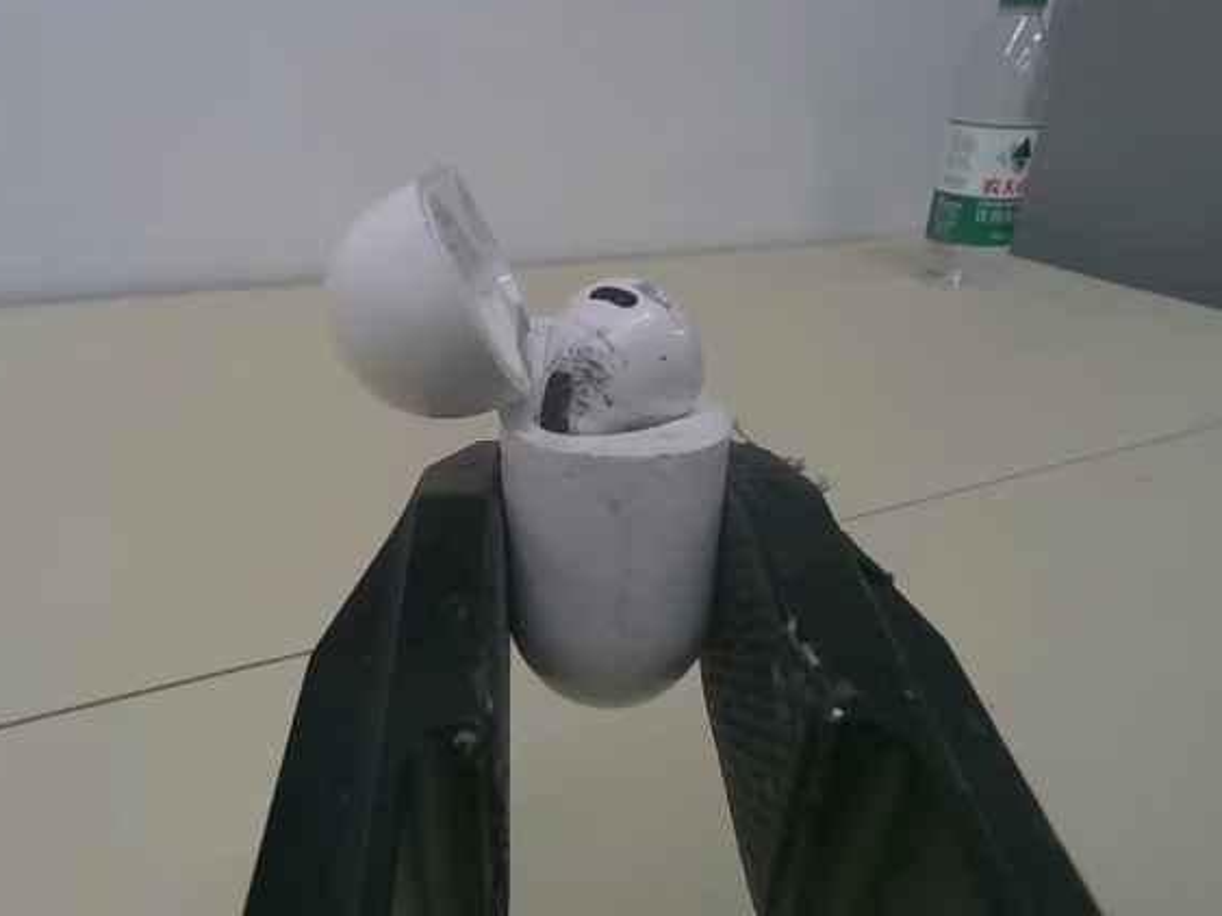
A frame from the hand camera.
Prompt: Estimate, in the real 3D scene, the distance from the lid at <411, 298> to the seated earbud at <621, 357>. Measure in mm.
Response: 19 mm.

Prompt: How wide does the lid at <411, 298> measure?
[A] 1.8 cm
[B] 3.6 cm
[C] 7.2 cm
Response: A

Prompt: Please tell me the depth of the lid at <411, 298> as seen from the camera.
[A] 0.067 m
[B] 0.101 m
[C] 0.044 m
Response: A

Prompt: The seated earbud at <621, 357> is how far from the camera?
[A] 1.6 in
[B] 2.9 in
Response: B

